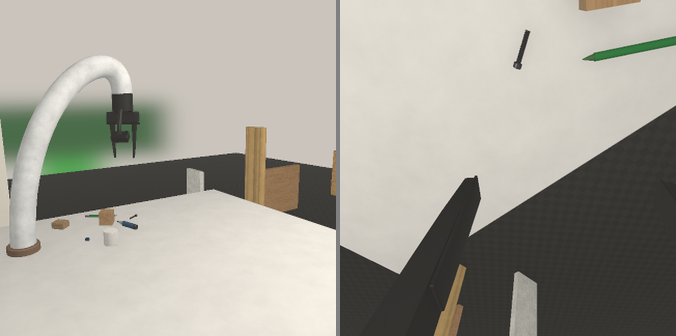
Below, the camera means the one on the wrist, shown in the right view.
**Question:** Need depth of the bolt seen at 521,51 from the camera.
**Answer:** 0.254 m.

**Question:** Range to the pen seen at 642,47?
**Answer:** 0.235 m.

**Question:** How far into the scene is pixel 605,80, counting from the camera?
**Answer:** 0.266 m.

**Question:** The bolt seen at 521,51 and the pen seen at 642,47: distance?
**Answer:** 0.127 m.

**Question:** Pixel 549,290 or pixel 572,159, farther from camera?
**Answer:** Pixel 549,290.

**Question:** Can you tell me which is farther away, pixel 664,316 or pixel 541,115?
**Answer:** Pixel 664,316.

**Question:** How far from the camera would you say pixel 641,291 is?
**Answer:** 1.672 m.

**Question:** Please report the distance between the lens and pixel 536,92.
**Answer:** 0.283 m.

